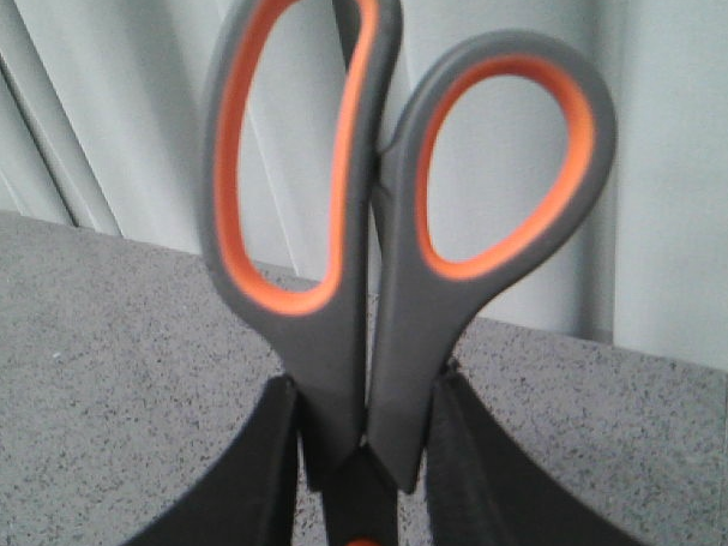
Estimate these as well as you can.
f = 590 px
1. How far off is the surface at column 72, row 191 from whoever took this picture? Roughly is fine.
55 cm
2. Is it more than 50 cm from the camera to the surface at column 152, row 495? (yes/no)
No
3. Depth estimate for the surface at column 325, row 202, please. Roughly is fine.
40 cm
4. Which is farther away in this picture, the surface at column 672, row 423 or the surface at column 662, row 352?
The surface at column 662, row 352
